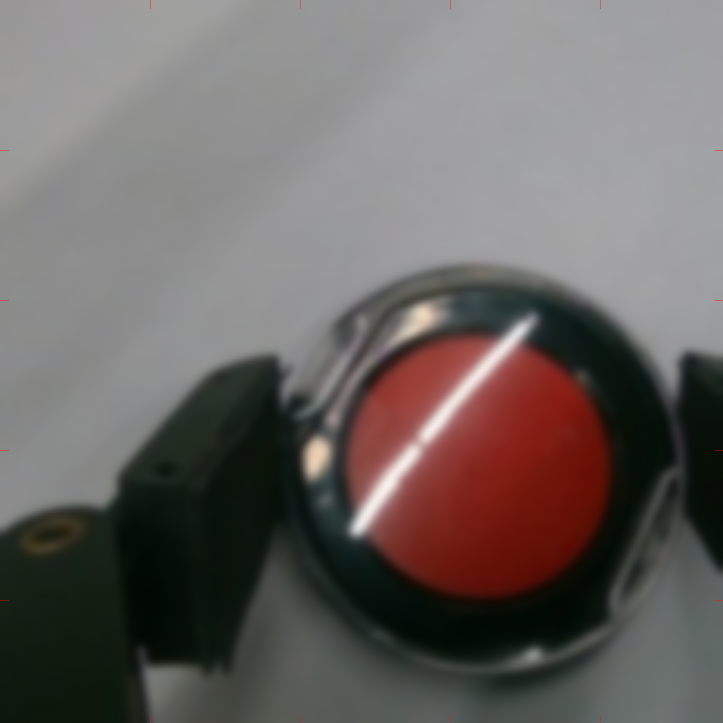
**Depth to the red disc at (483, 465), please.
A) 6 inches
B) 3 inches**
B) 3 inches

